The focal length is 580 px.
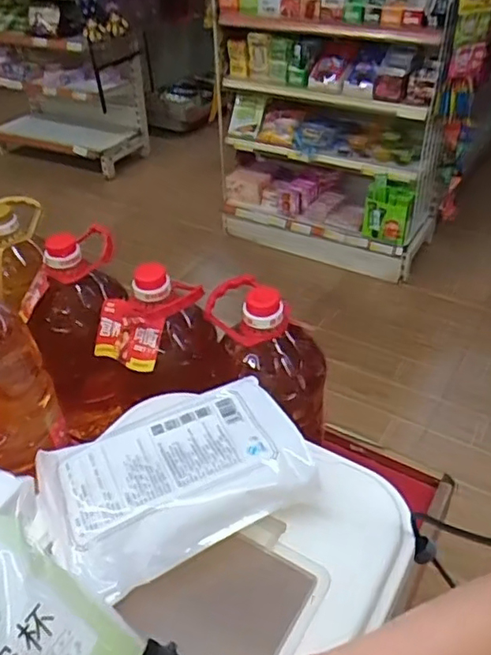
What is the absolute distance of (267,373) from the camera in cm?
73.9

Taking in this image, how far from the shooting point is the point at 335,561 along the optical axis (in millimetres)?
537

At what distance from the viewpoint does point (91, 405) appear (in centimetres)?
94.4

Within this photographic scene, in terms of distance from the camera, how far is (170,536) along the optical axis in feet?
1.619

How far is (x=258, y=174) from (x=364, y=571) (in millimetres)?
2256

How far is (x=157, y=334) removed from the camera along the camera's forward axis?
0.737 metres

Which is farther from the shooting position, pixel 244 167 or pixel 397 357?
pixel 244 167

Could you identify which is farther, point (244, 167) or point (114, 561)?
point (244, 167)

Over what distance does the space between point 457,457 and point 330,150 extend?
134.6 cm

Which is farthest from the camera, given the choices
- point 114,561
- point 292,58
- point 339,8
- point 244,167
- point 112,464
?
point 244,167

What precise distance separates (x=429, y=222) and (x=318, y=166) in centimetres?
56.8

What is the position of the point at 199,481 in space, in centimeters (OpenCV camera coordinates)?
(-4.0, 13.4, 50.9)

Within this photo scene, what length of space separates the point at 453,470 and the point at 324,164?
54.40 inches

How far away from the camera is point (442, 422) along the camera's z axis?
1.949m

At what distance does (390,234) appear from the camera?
2510mm

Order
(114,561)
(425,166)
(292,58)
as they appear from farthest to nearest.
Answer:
(425,166) → (292,58) → (114,561)

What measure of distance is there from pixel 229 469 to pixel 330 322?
70.92 inches

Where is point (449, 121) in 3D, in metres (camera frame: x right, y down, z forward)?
(0.784, -0.790, 2.233)

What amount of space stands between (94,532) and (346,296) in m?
2.054

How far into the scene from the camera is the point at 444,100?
85.34 inches

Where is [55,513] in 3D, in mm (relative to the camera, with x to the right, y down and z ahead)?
(-170, 167, 526)

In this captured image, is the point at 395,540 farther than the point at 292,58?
No

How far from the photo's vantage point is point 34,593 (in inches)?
13.02
